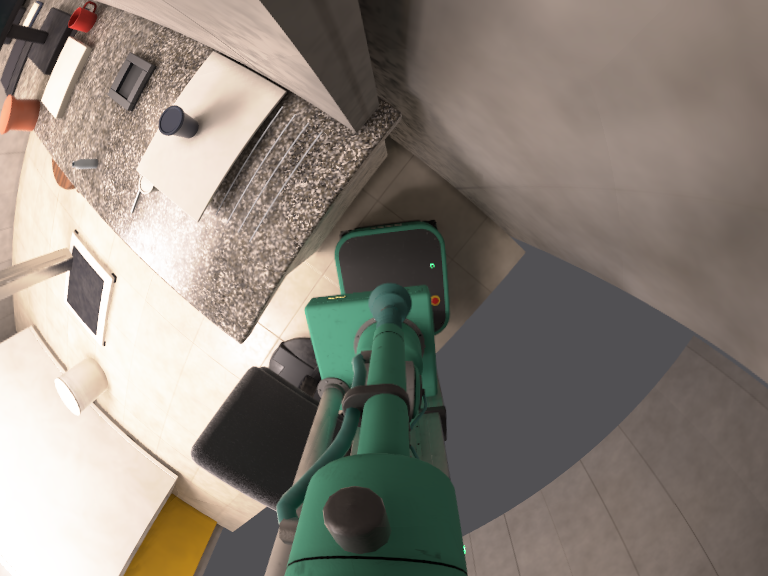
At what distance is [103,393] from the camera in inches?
83.60

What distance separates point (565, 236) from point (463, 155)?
0.370 metres

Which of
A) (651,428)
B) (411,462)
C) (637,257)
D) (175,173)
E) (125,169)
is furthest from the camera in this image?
(651,428)

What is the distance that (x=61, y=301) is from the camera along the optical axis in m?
1.813

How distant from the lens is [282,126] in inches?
23.30

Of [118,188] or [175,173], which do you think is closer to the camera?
[175,173]

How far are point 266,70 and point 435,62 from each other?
0.311 meters

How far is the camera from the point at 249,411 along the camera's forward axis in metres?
0.943

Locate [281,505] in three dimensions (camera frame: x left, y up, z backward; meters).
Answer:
(0.031, -0.065, -0.071)

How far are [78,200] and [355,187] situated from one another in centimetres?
241.4

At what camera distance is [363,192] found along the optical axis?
58.81 inches

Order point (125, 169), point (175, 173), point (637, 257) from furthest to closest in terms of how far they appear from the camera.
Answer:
point (125, 169), point (175, 173), point (637, 257)

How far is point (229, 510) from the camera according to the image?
2549 mm

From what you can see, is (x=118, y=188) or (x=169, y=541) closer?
(x=118, y=188)

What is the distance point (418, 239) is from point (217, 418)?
1.052 metres

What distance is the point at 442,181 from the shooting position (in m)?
1.461

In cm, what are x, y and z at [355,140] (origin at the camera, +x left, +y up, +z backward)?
(6.1, 31.7, -60.0)

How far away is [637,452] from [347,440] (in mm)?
2894

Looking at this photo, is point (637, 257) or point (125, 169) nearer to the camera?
point (637, 257)

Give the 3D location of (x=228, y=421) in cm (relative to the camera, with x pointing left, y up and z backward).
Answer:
(51.2, -44.0, -84.6)

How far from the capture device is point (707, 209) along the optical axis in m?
0.176

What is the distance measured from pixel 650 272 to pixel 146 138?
4.050 ft

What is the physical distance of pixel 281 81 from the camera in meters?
0.485
